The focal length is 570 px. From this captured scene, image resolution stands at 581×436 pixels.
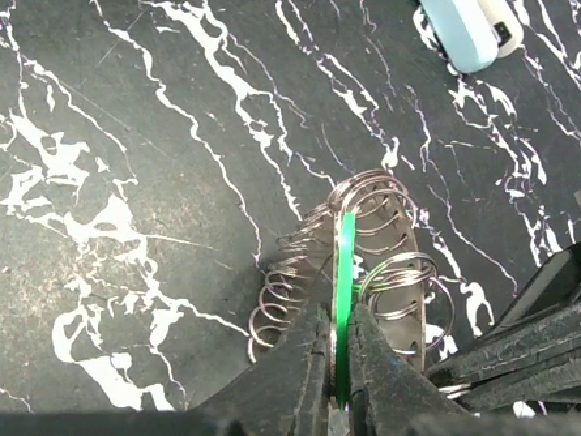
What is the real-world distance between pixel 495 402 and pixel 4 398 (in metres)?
0.190

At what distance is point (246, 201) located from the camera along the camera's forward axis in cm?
29.1

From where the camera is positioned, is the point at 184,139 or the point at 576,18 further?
the point at 576,18

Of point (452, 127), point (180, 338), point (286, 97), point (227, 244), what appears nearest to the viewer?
point (180, 338)

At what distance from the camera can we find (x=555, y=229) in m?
0.381

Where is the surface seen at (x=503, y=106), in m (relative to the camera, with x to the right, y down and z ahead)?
(0.152, -0.079, 0.392)

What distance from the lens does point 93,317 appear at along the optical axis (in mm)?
247

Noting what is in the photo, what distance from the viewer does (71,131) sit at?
0.266 meters

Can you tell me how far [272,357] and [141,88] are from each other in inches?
8.38

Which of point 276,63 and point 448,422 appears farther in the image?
point 276,63

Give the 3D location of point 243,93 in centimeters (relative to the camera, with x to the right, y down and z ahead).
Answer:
(-2.4, -6.6, 30.8)

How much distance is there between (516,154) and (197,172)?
0.227m

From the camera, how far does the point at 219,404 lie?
0.083 metres

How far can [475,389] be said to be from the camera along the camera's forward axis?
0.126m

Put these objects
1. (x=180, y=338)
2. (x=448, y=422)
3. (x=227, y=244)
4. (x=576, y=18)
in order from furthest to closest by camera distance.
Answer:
(x=576, y=18), (x=227, y=244), (x=180, y=338), (x=448, y=422)

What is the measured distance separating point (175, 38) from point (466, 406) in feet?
0.792

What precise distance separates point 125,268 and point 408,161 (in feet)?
0.580

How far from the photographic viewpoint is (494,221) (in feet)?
1.176

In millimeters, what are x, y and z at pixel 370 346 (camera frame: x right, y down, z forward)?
(16, 25, 107)

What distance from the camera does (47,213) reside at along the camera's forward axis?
0.826 ft

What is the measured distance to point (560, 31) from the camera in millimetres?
446

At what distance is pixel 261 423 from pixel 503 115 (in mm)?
366

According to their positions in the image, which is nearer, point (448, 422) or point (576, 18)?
point (448, 422)
